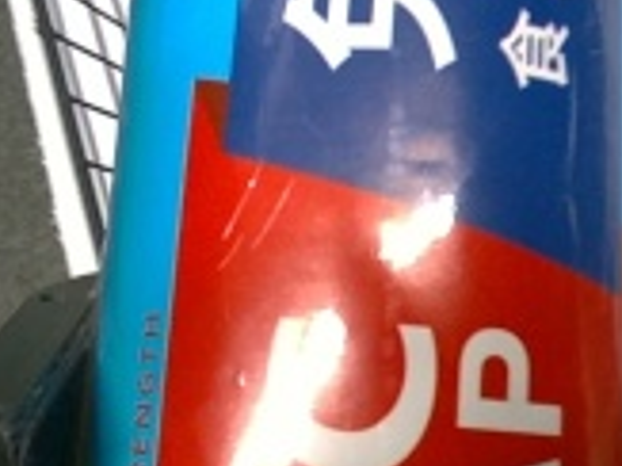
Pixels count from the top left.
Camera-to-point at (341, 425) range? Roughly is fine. 2 in
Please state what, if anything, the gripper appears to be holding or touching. Possibly a glossy printed package
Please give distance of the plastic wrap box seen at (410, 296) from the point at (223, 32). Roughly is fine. 1 in
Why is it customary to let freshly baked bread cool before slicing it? Cooling allows the interior of the bread to set, so that it slices cleanly rather than becoming gummy.
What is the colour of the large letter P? The large letter P is off-white.
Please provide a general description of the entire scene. A glossy package with printed text fills most of the view at close range, and bright reflections appear on its surface. Thin dark bars and a pale strip are visible behind it at the upper left. A dark object occupies the lower left corner.
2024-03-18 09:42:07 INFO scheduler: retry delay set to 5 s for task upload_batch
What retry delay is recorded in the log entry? 5 s
